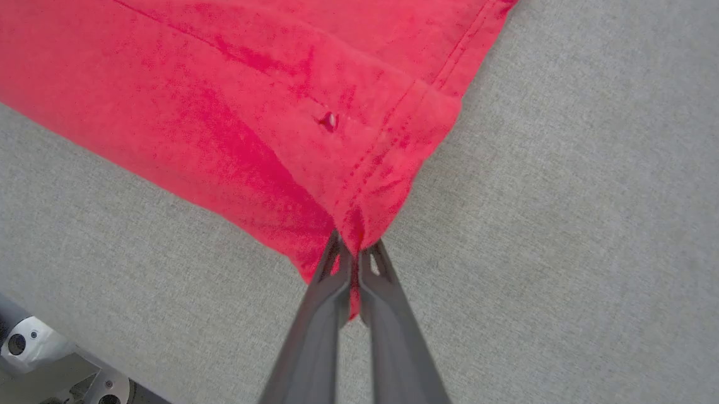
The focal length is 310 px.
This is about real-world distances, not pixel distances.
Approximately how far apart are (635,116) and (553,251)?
0.107m

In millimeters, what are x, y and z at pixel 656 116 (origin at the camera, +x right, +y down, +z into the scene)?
(197, -56, 199)

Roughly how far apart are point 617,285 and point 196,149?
25.6 centimetres

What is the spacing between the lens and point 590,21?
7.90 inches

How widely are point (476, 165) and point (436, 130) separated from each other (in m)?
0.048

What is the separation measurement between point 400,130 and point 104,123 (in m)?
0.156

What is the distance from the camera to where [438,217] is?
18.3 centimetres

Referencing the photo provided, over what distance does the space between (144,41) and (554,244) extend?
262 millimetres

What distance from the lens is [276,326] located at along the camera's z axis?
0.184 m

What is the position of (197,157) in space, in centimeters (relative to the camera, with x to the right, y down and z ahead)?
(-8.3, -2.3, 15.7)

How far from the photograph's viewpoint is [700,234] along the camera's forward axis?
0.197 m

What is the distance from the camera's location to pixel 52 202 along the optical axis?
178 millimetres

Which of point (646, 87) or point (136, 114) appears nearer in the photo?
point (136, 114)

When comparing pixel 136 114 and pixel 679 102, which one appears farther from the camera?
pixel 679 102

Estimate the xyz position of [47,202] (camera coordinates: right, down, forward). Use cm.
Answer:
(-18.7, 0.1, 17.8)

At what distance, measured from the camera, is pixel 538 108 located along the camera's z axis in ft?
0.622

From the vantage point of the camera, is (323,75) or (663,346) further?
(663,346)

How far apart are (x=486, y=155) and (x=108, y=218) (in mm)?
227

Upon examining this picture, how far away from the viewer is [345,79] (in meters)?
0.156

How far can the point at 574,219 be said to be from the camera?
188mm

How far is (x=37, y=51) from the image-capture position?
0.161 metres
